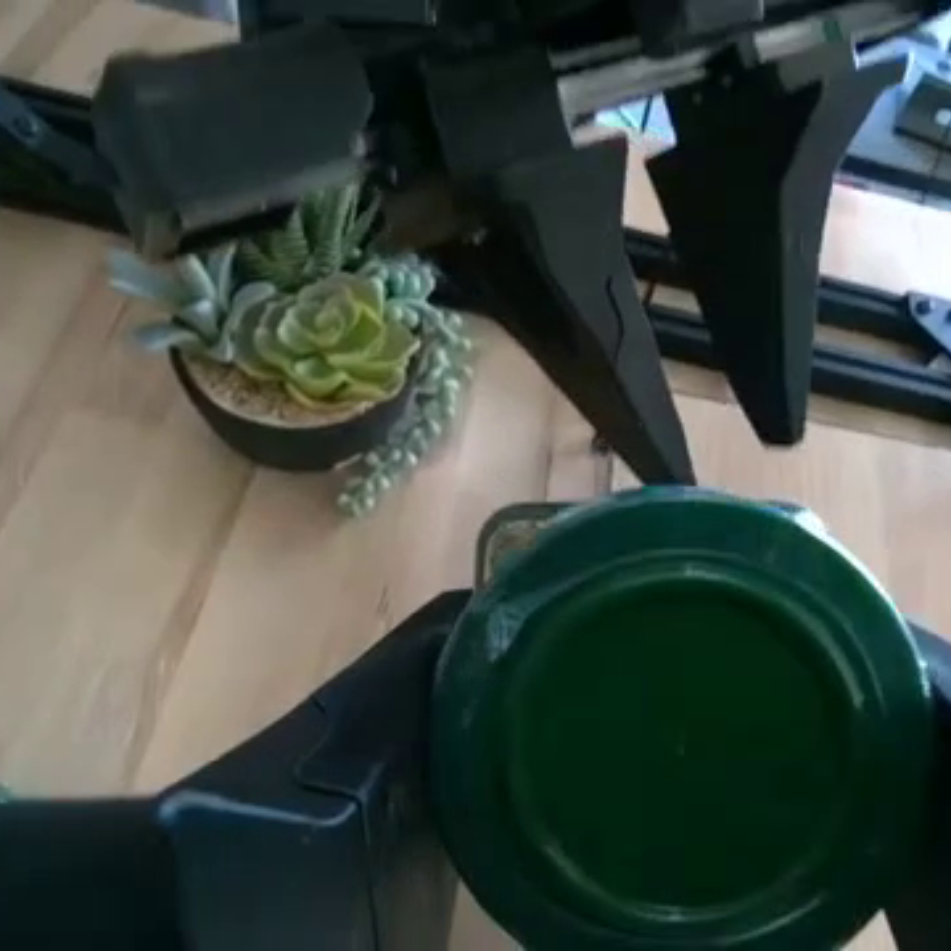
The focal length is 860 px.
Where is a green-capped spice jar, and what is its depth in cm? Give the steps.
Position in the image: (682, 701)
Edge pixels: (434, 719), (931, 719)
Span in the image = 931 - 434 = 497 px
Actual span ≈ 4.3 cm
Distance from the camera = focal length * actual span / span in the image = 860 * 4.3 / 497 = 7.4 cm
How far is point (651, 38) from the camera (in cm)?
14.9
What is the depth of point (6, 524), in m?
0.347
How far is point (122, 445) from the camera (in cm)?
37.5
